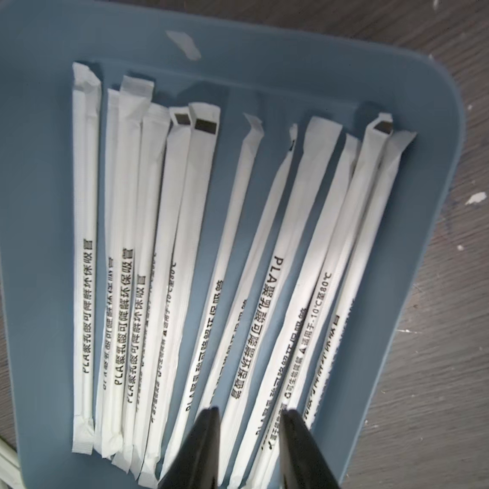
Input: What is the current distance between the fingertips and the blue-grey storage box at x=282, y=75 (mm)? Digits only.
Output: 125
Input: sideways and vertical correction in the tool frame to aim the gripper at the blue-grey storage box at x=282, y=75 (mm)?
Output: right: 9 / up: 98
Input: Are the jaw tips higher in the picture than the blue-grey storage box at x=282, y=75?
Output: no
